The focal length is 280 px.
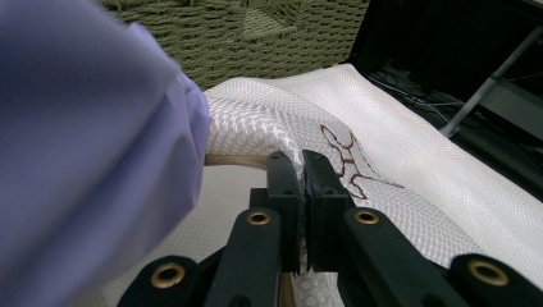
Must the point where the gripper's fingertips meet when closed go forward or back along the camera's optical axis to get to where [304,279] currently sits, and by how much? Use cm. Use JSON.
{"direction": "back", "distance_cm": 2.7}

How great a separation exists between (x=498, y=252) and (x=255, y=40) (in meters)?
0.321

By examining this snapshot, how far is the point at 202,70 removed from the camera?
291 millimetres

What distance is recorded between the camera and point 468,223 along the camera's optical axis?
0.273 meters

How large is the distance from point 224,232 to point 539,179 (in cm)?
190.1

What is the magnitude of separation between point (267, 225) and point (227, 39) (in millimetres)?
263

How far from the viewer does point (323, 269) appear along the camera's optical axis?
0.257 ft

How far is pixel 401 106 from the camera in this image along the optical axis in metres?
0.385

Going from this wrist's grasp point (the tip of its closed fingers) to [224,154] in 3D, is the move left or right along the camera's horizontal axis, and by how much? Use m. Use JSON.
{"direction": "left", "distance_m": 0.031}

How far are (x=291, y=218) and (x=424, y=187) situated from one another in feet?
0.892

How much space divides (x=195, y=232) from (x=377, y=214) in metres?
0.170

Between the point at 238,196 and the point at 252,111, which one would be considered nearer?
the point at 252,111

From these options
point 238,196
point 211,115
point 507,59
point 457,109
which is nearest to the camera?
point 211,115

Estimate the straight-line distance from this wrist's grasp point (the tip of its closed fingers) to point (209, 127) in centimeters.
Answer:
4.4

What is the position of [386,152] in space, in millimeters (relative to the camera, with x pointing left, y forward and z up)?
(-134, 324, 0)

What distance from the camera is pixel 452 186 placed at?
0.299 metres

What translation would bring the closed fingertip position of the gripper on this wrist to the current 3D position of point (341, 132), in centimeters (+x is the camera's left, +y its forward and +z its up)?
(-3.5, 6.3, 2.0)

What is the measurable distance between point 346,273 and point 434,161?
30.1 cm

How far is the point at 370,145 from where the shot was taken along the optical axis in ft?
1.081

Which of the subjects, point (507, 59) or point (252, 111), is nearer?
point (252, 111)

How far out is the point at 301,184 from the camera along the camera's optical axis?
0.312 ft

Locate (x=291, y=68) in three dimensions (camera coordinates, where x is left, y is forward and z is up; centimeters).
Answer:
(-2.8, 38.4, 11.7)

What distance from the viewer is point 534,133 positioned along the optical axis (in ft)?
4.295

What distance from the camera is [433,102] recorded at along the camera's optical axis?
1.840 metres

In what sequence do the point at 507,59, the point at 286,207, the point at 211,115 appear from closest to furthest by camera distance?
the point at 286,207 → the point at 211,115 → the point at 507,59

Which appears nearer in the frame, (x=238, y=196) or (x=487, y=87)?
(x=238, y=196)

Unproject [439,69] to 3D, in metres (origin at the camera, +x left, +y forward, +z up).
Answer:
(-1.090, 1.784, 0.540)
